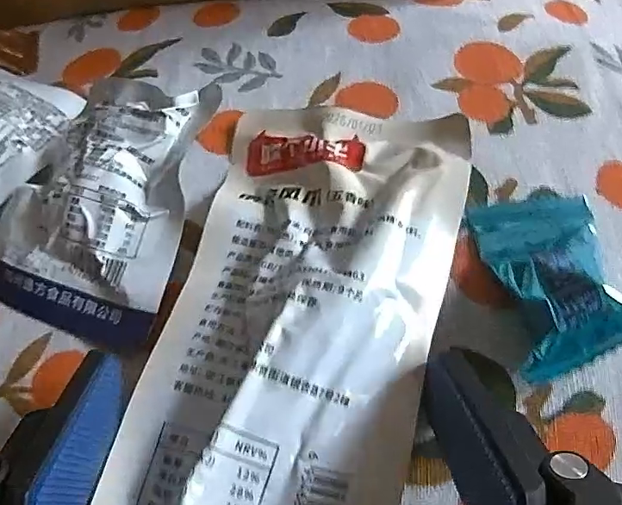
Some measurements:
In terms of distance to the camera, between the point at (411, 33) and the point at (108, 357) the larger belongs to the point at (411, 33).
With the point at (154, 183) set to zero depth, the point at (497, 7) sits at 5.5 centimeters.
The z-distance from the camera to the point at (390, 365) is 11.4 centimeters.
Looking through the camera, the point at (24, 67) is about 20.5 centimeters away.
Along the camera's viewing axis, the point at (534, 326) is 12.0 centimeters out.
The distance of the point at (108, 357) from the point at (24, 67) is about 16.8 centimeters.
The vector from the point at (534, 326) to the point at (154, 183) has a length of 11.1 centimeters.
